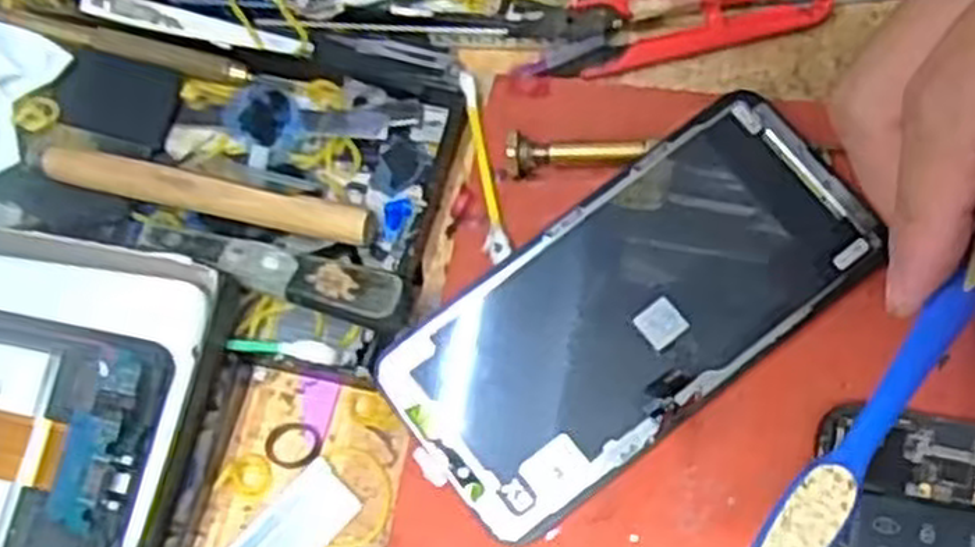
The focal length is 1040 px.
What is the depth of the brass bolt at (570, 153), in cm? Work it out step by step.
Edges: (505, 147), (647, 153)
Real size ≈ 4.2 cm
Size in the image = √((647 − 505)² + (153 − 147)²) = 142 px
Distance = focal length × real size ÷ size in the image = 1040 × 4.2 ÷ 142 = 30.8 cm
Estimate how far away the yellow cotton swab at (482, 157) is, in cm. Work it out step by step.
Edges: (462, 69), (501, 262)
Real size ≈ 5.9 cm
Size in the image = √((501 − 462)² + (262 − 69)²) = 197 px
Distance = focal length × real size ÷ size in the image = 1040 × 5.9 ÷ 197 = 31.1 cm
